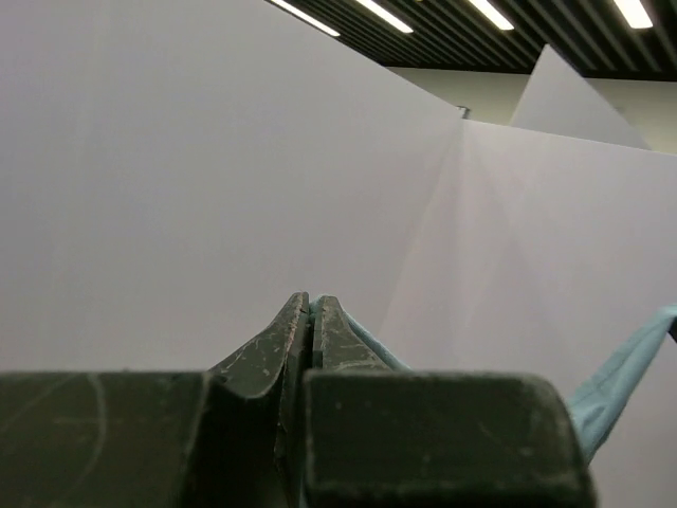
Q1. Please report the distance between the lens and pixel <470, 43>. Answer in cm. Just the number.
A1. 392.8

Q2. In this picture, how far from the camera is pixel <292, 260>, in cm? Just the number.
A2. 95.6

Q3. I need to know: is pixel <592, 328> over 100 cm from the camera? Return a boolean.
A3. False

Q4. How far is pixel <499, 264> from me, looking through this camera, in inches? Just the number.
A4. 37.6

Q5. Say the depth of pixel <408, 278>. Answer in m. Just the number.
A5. 1.168

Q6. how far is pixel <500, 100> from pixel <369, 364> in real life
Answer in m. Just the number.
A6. 4.700

